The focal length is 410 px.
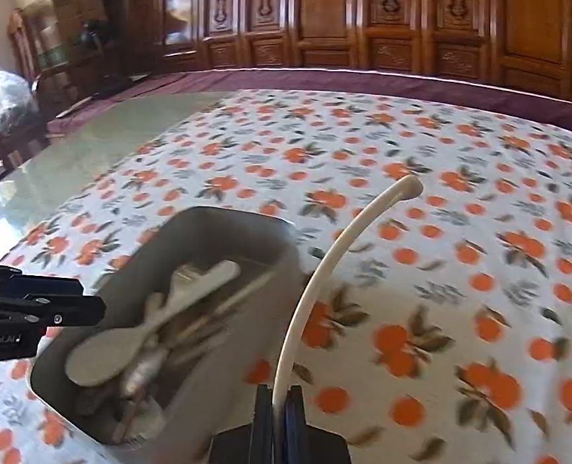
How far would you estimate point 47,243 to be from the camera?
0.465 metres

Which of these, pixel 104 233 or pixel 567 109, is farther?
pixel 567 109

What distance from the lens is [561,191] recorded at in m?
0.402

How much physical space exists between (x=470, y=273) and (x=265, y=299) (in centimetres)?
17.6

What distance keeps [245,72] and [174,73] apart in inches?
18.03

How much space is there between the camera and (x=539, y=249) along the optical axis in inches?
12.95

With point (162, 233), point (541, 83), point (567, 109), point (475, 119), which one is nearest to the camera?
point (162, 233)

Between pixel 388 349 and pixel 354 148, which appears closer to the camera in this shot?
pixel 388 349

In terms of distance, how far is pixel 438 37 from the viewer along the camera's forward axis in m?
1.137

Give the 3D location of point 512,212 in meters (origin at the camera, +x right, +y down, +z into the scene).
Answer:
(0.236, -0.029, 0.379)

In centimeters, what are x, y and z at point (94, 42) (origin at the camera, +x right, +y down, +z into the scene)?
(-86.5, -91.9, 160.2)

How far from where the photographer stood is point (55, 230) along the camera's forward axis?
49.0 cm

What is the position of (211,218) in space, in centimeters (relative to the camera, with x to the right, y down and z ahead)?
(-6.6, -1.2, 35.6)

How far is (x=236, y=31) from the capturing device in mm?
1522

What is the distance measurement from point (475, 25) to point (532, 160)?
0.854 metres

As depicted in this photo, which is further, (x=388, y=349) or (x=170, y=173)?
(x=170, y=173)

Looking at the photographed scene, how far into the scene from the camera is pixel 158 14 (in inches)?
66.50

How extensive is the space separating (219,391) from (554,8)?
52.56 inches

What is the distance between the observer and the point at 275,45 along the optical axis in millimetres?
1459

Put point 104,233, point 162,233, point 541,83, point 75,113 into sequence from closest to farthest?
1. point 162,233
2. point 104,233
3. point 541,83
4. point 75,113

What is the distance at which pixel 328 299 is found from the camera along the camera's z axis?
1.034 ft

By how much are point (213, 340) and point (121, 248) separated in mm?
191

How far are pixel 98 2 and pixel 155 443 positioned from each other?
7.186 feet
